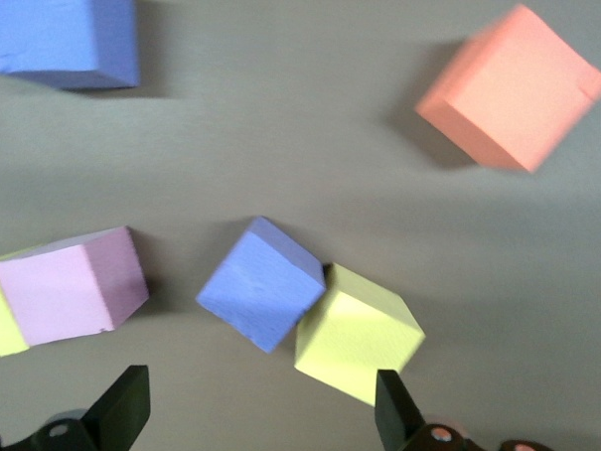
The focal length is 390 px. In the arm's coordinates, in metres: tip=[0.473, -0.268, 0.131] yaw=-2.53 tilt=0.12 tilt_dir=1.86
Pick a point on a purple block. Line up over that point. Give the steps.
Purple block: at (261, 283)
Spot straight below the gripper: (275, 315)
Error right in the picture ≈ -0.007 m
Error up in the picture ≈ 0.021 m
Picture right, in the arm's axes = (cos(yaw), sin(yaw)) = (cos(-2.53), sin(-2.53)) = (-0.819, -0.574)
Picture up, in the arm's axes = (-sin(yaw), cos(yaw)) = (0.574, -0.819)
Move = error right * picture right + error up * picture up = -0.007 * (-0.819, -0.574) + 0.021 * (0.574, -0.819) = (0.018, -0.013) m
Target = tip + move = (0.473, -0.268) + (0.018, -0.013) = (0.491, -0.281) m
Length of the move = sqrt(0.018^2 + (-0.013)^2) = 0.022 m
Lined up to begin with (within 0.02 m)? 0.022 >= 0.02, so no
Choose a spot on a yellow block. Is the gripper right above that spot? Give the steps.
Yellow block: at (359, 333)
Spot straight below the gripper: (275, 315)
Error right in the picture ≈ 0.052 m
Error up in the picture ≈ -0.011 m
Picture right, in the arm's axes = (cos(yaw), sin(yaw)) = (cos(-2.53), sin(-2.53)) = (-0.819, -0.574)
Picture up, in the arm's axes = (-sin(yaw), cos(yaw)) = (0.574, -0.819)
Move = error right * picture right + error up * picture up = 0.052 * (-0.819, -0.574) + (-0.011) * (0.574, -0.819) = (-0.049, -0.021) m
Target = tip + move = (0.473, -0.268) + (-0.049, -0.021) = (0.424, -0.289) m
Length of the move = sqrt((-0.049)^2 + (-0.021)^2) = 0.053 m
Lined up (within 0.02 m)? 0.053 >= 0.02, so no
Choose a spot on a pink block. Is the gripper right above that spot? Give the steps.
Pink block: at (71, 286)
Spot straight below the gripper: (275, 315)
Error right in the picture ≈ -0.130 m
Error up in the picture ≈ 0.020 m
Picture right, in the arm's axes = (cos(yaw), sin(yaw)) = (cos(-2.53), sin(-2.53)) = (-0.819, -0.574)
Picture up, in the arm's axes = (-sin(yaw), cos(yaw)) = (0.574, -0.819)
Move = error right * picture right + error up * picture up = -0.130 * (-0.819, -0.574) + 0.020 * (0.574, -0.819) = (0.118, 0.058) m
Target = tip + move = (0.473, -0.268) + (0.118, 0.058) = (0.591, -0.210) m
Length of the move = sqrt(0.118^2 + 0.058^2) = 0.131 m
Lined up (within 0.02 m)? 0.131 >= 0.02, so no
